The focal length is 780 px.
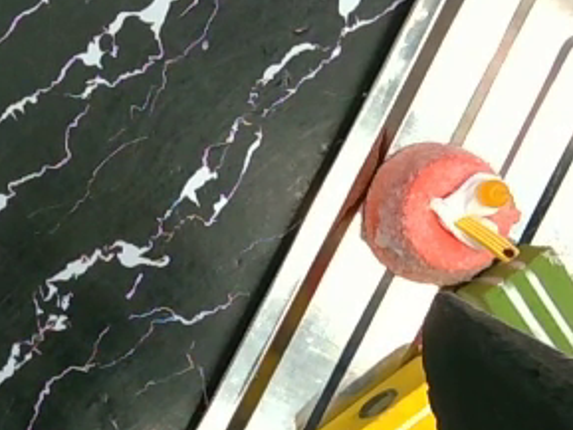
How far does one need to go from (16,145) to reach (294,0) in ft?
0.409

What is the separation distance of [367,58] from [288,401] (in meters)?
0.141

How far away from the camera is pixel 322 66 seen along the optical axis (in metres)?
0.315

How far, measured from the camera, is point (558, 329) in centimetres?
30.0

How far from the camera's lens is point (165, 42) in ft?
1.002

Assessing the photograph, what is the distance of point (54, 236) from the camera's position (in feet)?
0.985

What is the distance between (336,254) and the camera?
0.316 meters

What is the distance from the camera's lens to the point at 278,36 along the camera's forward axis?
31.2 centimetres

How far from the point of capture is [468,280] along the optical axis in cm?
31.5

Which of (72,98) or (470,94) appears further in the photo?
(470,94)

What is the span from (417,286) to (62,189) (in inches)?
5.80

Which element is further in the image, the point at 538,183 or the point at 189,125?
the point at 538,183

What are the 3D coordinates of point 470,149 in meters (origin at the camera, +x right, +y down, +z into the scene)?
(0.074, -0.026, 0.324)

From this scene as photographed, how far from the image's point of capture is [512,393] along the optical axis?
0.363 ft

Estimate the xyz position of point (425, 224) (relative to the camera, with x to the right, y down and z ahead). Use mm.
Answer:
(50, 4, 290)

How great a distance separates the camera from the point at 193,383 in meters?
0.309

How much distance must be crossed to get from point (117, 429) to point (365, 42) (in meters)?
0.184

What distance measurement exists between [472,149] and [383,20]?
0.063 meters

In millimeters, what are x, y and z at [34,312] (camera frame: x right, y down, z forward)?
(-100, 39, 300)

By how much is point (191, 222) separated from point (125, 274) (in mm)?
33
